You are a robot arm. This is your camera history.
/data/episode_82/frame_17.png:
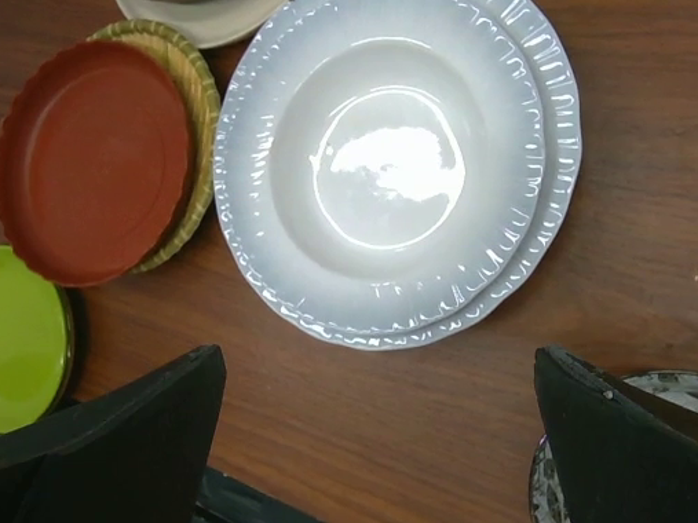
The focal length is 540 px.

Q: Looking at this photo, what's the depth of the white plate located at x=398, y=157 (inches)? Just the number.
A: 12.1
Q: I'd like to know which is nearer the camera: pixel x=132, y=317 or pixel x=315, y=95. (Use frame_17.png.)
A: pixel x=315, y=95
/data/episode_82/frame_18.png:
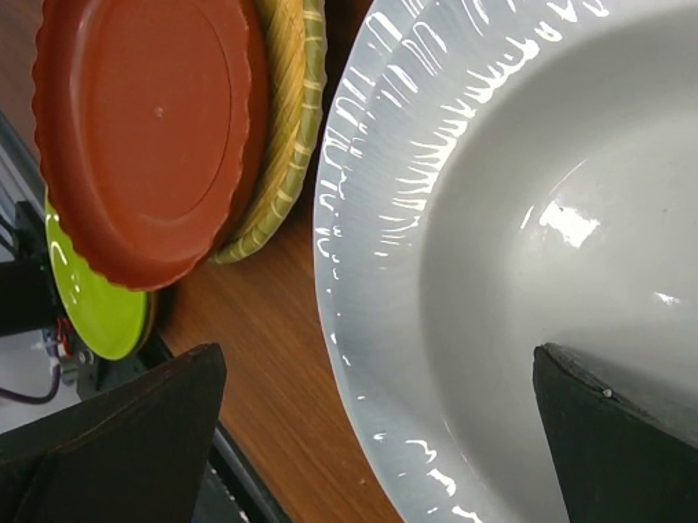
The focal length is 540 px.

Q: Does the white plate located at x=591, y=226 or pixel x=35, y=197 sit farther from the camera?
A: pixel x=35, y=197
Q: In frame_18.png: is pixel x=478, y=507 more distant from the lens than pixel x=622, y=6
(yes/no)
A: Yes
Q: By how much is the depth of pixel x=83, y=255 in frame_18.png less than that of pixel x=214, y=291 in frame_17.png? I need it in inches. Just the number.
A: 3.5
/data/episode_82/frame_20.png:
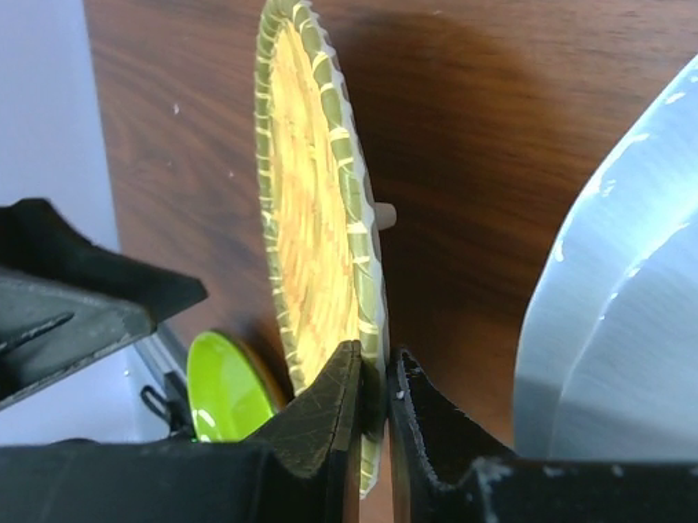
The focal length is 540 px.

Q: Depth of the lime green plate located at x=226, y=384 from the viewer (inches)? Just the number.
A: 15.3
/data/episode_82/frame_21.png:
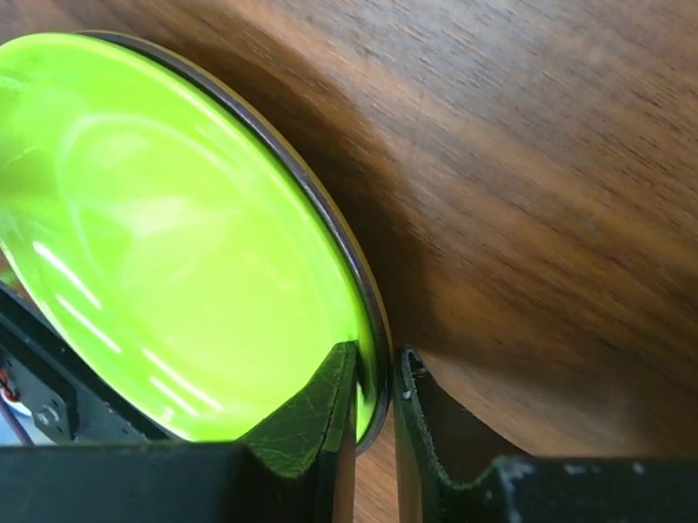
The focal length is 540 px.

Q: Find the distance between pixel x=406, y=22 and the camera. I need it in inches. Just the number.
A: 4.3
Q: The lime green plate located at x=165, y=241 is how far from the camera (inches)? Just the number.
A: 7.1
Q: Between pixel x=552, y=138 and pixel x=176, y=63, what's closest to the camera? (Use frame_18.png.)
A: pixel x=552, y=138
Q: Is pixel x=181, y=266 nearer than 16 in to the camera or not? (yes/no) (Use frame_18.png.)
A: Yes
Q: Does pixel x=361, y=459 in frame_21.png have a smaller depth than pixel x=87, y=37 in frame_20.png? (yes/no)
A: Yes
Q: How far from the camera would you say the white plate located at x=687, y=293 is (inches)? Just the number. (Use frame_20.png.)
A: 3.4
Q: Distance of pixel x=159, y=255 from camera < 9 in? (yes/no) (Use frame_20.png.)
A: No
